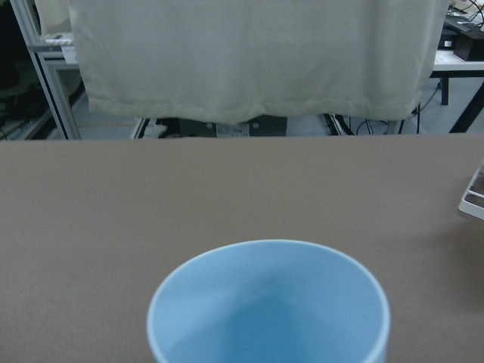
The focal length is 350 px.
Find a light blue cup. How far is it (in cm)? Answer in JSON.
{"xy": [269, 300], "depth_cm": 17.5}
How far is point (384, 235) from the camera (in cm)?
37.7
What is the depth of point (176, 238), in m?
0.378
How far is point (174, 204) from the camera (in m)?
0.421
